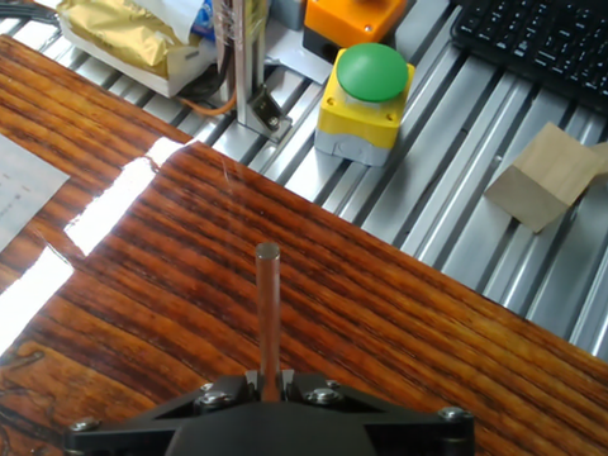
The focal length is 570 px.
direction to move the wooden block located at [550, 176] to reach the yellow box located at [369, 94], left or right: left
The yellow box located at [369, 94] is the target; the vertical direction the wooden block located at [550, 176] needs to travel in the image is up.
